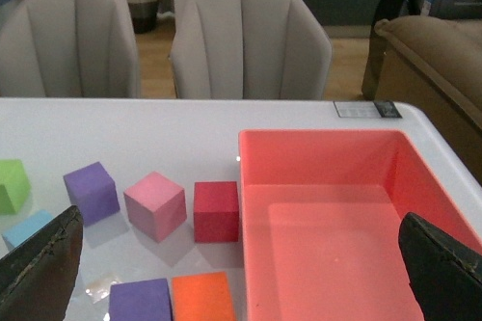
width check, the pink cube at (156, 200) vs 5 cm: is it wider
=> Yes.
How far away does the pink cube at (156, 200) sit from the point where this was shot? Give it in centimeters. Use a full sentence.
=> The distance between the lens and the pink cube at (156, 200) is 52.1 cm.
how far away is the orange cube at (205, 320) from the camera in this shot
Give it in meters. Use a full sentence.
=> The depth of the orange cube at (205, 320) is 0.371 m.
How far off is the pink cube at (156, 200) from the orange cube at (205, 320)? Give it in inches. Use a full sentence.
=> The segment joining the orange cube at (205, 320) and the pink cube at (156, 200) has a length of 7.5 in.
